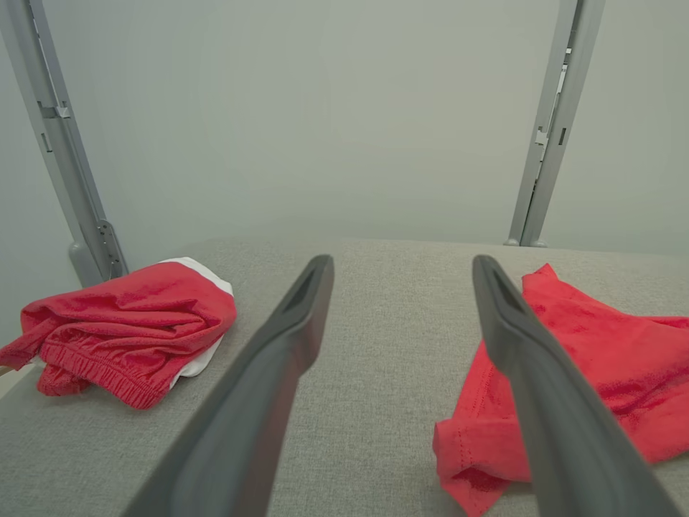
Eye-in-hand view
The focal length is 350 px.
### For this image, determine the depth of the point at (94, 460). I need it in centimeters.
about 24.9 centimetres

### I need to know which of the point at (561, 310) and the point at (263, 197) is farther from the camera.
the point at (263, 197)

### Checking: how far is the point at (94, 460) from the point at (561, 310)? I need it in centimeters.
about 36.5 centimetres

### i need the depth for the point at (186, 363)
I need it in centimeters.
about 29.1 centimetres

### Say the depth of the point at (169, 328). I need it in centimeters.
about 29.8 centimetres

